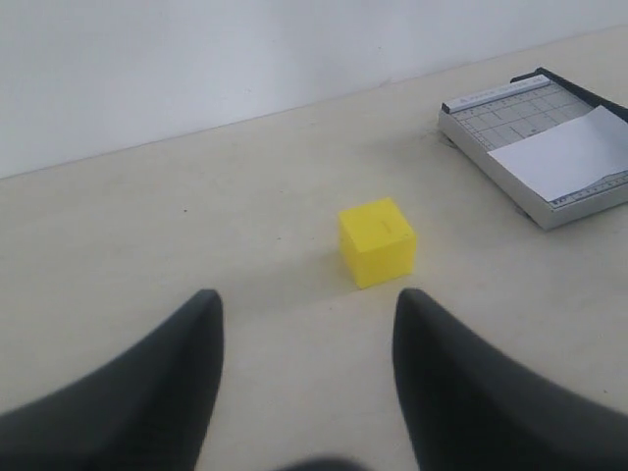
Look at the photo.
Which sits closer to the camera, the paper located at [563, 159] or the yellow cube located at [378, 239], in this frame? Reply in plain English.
Comparing the paper located at [563, 159] and the yellow cube located at [378, 239], the smaller distance from the camera belongs to the yellow cube.
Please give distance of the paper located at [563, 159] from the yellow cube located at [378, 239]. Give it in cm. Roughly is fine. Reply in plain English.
The yellow cube located at [378, 239] lies at a distance from the paper located at [563, 159] of about 27 cm.
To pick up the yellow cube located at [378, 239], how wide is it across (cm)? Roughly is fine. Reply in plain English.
The true width of the yellow cube located at [378, 239] is 8 cm.
